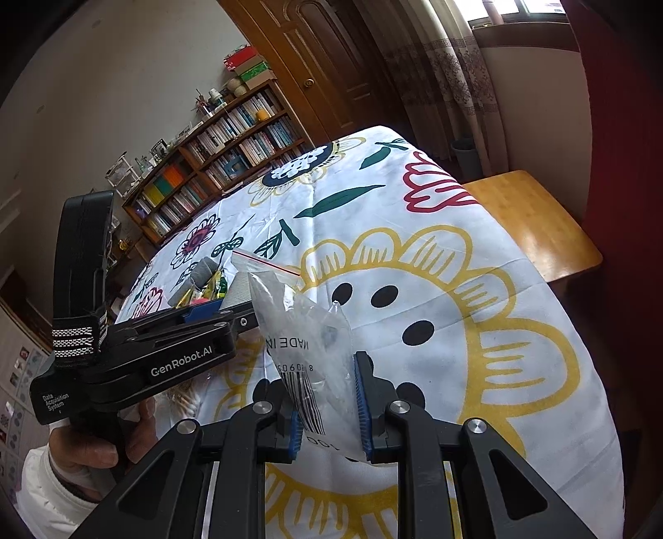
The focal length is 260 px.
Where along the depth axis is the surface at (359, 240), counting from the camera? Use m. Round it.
0.22 metres
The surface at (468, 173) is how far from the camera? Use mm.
1268 millimetres
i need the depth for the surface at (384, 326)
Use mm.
160 millimetres
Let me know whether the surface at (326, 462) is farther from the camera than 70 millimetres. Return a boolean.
true
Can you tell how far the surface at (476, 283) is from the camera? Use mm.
145 millimetres
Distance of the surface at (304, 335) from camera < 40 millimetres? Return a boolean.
false
